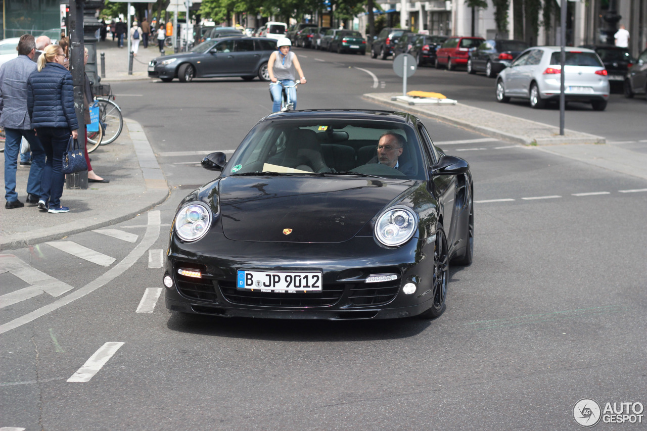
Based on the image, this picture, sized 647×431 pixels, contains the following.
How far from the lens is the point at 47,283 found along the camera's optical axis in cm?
659

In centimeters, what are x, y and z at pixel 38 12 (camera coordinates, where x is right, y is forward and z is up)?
(-1227, 3684, 875)

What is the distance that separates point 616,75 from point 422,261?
2588 cm

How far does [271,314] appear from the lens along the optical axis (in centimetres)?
498

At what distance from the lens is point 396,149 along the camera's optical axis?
6160 mm

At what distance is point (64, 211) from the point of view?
9375mm

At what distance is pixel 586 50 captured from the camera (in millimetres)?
22750

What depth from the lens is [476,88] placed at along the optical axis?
29.4 meters

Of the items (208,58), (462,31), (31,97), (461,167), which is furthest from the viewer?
(462,31)

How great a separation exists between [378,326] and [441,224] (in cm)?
81

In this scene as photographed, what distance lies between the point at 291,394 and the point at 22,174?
882 cm

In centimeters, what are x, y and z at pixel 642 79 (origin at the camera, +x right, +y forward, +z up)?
(968, 2592, 414)

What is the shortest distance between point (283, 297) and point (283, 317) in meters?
0.12

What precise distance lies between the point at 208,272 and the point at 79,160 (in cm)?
525

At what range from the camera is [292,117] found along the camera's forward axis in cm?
645

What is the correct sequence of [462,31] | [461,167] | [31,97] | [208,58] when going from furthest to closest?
1. [462,31]
2. [208,58]
3. [31,97]
4. [461,167]

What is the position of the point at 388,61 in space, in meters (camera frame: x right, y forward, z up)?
(3.87, 50.62, 9.13)

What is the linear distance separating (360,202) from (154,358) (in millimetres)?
1605

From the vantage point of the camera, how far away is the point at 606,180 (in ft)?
40.2

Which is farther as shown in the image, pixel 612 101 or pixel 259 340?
pixel 612 101

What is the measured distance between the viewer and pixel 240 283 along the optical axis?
4938mm

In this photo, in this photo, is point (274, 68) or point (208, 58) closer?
point (274, 68)

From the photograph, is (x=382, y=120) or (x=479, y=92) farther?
(x=479, y=92)
